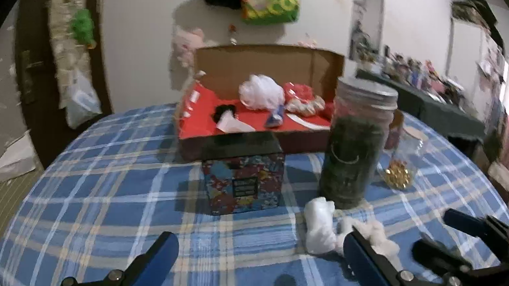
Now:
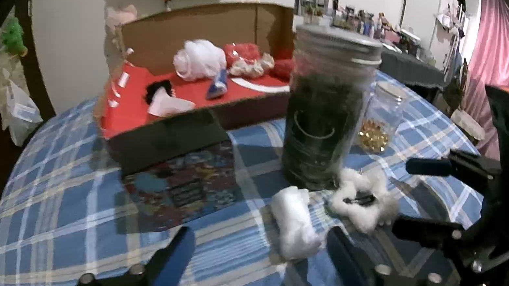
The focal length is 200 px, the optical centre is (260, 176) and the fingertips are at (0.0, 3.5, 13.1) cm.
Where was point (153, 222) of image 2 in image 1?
[210, 205]
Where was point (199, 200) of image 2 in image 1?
[251, 196]
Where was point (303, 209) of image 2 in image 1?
[328, 215]
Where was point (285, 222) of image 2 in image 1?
[312, 222]
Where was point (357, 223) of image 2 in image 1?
[372, 241]
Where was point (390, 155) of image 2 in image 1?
[411, 192]
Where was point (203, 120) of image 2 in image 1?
[266, 136]
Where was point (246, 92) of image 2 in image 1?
[298, 127]
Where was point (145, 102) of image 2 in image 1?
[212, 119]
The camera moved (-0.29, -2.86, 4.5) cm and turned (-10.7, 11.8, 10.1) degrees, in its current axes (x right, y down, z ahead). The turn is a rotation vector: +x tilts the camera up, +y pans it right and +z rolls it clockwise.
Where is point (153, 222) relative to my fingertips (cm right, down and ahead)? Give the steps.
Match in image 1: (210, 205)
Lens distortion: too large to triangulate
Depth ≈ 12.6 cm
Right of the camera ≈ -7.6 cm
Down from the camera ≈ 3.4 cm
Offset = (right, down, depth) - fingertips = (-7.6, 3.4, 12.6) - (0.0, 3.5, 13.1) = (-7.6, -0.1, -0.5) cm
Would closing now pinch that exact spot? no
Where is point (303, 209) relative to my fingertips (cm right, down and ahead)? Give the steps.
Match in image 1: (328, 215)
Lens distortion: small
Without the rotation = (328, 215) rotated by (10.7, -11.8, -10.1) degrees = (286, 168)
Disparity in y = 168 - 209 = -41 px
Pixels from centre = 168 - 176 = -8 px
Depth = (focal length · move down - pixels from centre · move ahead) / disparity = (200 · (-2.86) - (-8) · 4.5) / (-41) = (-572 - (-36)) / (-41) = -536 / (-41) = 13.1 cm
Right of the camera ≈ 2.9 cm
Down from the camera ≈ 2.3 cm
Offset = (right, down, depth) - fingertips = (2.9, 2.3, 13.1) - (0.0, 3.5, 13.1) = (2.9, -1.2, 0.0) cm
Would closing now pinch that exact spot? maybe
